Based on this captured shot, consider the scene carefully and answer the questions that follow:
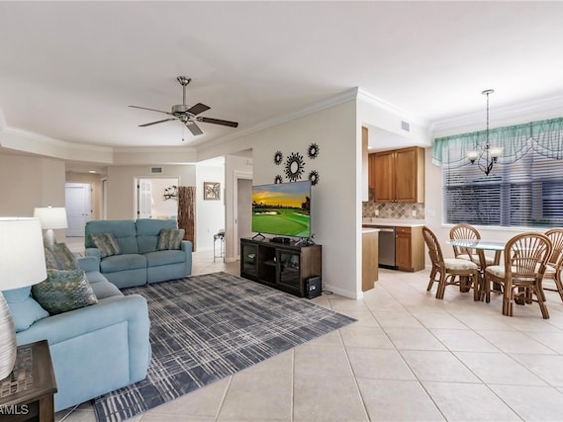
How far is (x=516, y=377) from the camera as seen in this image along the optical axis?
216 cm

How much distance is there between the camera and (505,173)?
15.8 feet

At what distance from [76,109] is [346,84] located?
3981 mm

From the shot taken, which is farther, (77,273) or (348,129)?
(348,129)

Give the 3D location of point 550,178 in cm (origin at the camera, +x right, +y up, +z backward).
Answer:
(394, 48, -439)

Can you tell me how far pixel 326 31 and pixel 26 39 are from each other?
2.62m

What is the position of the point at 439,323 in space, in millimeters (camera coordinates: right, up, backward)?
(1658, -1183, -3125)

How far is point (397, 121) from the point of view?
4579mm

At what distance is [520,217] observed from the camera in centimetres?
468

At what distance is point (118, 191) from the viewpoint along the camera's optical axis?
781 centimetres

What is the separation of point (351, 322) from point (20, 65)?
4.41 m

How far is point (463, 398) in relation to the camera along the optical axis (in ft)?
6.34

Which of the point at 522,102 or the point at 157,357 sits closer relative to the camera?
the point at 157,357

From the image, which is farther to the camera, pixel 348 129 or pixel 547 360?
pixel 348 129

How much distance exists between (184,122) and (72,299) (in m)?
2.30

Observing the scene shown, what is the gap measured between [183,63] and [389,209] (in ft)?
16.1

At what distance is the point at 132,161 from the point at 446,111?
7.05m

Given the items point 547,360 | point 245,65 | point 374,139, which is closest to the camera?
point 547,360

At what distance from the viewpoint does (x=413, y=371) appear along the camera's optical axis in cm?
224

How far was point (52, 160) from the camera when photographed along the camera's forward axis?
6.89m

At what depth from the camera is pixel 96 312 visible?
185 cm

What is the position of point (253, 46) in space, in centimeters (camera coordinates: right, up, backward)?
(-26, 152, -273)

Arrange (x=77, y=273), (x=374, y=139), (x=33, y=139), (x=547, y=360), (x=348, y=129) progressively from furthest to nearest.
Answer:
1. (x=33, y=139)
2. (x=374, y=139)
3. (x=348, y=129)
4. (x=547, y=360)
5. (x=77, y=273)
